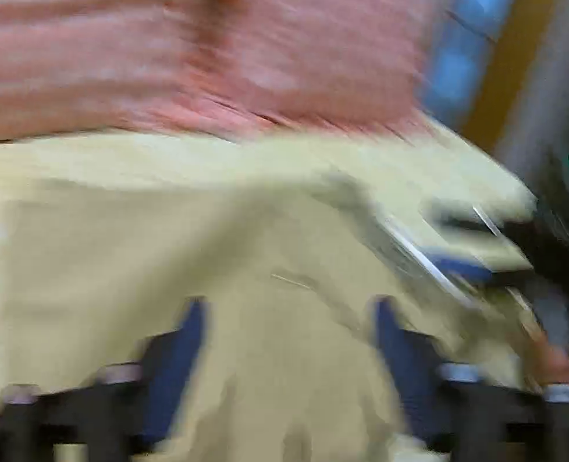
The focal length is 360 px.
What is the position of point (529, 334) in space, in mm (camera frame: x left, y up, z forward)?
(-238, -104, 279)

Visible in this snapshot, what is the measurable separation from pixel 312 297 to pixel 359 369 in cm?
6.8

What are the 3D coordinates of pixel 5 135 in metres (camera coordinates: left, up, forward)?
(0.332, 0.109, 0.317)

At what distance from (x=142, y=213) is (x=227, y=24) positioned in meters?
0.36

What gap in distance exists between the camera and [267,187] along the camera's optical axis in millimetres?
364

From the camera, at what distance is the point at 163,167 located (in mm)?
360

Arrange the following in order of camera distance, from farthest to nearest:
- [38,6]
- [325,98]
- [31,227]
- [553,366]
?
1. [325,98]
2. [38,6]
3. [31,227]
4. [553,366]

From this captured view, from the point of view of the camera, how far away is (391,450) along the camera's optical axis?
181 millimetres

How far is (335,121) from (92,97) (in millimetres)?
367

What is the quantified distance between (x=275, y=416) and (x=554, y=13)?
1919 mm

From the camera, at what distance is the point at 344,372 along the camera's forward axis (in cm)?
22.2

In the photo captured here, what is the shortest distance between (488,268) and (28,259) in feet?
1.25

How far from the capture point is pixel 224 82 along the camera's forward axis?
1.603 ft

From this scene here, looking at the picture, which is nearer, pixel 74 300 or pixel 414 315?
pixel 74 300

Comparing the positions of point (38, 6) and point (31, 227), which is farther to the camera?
point (38, 6)

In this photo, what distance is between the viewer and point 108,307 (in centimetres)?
21.2

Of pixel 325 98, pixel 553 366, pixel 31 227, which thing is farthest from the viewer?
pixel 325 98

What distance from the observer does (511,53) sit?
1332mm

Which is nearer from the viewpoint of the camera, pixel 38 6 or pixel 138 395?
pixel 138 395

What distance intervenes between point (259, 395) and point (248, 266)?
10.5cm

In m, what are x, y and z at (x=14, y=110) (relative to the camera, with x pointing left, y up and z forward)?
(0.312, 0.135, 0.309)

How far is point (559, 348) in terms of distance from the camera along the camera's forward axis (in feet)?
0.64

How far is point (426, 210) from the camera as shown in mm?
421
